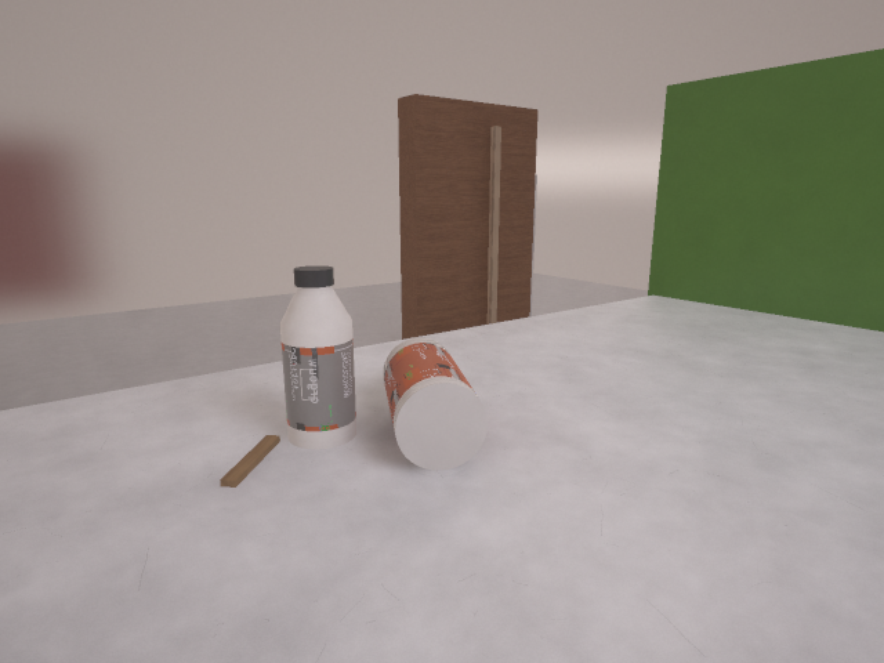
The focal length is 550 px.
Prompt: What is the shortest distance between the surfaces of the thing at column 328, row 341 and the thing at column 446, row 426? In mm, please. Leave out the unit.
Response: 26

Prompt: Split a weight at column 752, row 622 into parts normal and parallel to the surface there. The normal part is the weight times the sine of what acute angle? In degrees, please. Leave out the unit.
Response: 90

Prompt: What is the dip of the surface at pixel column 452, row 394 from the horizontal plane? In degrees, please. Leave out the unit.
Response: 90

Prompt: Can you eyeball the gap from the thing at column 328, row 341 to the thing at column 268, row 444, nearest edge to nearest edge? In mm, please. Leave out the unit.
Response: 7

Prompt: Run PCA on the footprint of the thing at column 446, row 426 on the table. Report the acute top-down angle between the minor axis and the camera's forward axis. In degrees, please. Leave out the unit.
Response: 80

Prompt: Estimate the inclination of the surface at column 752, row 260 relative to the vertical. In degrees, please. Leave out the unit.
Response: 0

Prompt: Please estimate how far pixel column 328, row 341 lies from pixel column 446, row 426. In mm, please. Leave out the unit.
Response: 109

